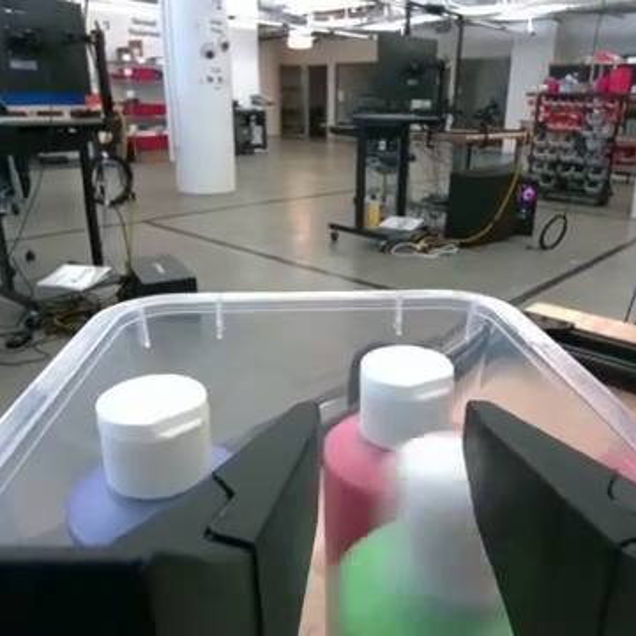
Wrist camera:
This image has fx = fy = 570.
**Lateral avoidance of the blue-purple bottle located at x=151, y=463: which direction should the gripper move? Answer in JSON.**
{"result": "right"}

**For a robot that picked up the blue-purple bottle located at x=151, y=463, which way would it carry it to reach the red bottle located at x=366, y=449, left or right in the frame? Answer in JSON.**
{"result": "right"}

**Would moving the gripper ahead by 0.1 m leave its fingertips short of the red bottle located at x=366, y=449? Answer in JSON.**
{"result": false}

